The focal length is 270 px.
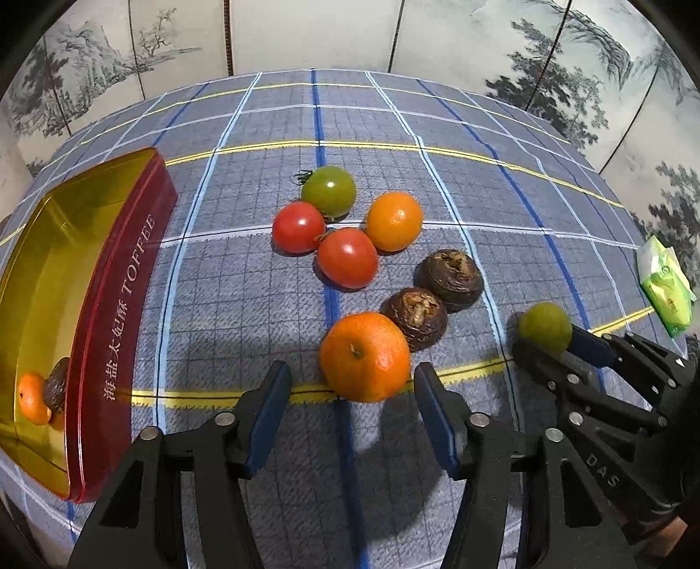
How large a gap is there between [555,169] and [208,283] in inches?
18.97

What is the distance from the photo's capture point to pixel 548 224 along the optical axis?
0.714ft

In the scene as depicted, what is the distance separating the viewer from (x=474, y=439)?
0.225ft

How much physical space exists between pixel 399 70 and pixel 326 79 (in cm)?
48.3

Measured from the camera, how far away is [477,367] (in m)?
0.140

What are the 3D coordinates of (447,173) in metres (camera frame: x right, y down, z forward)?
(0.093, -0.117, 0.227)

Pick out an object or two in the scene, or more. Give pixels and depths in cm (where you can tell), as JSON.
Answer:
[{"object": "green packet", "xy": [665, 285]}, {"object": "red toffee tin", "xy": [123, 285], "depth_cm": 11.3}, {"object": "green tomato", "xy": [328, 191], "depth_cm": 15.4}, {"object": "dark brown fruit", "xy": [57, 385]}, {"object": "orange mandarin", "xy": [365, 357], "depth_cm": 10.5}, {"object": "orange tomato", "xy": [394, 221], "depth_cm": 15.0}]

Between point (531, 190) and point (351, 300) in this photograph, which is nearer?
point (351, 300)

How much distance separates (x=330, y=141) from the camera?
9.13 inches

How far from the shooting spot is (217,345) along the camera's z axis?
13.0 cm

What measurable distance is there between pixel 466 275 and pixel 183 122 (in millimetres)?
380

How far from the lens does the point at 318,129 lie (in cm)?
24.3

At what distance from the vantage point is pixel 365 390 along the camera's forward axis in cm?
10.6

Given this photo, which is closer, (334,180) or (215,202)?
(334,180)

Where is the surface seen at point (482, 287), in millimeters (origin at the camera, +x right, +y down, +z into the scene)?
(78, -5, 145)

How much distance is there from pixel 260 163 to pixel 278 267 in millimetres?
116

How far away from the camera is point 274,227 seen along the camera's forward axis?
148 millimetres

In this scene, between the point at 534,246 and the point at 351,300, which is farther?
the point at 534,246
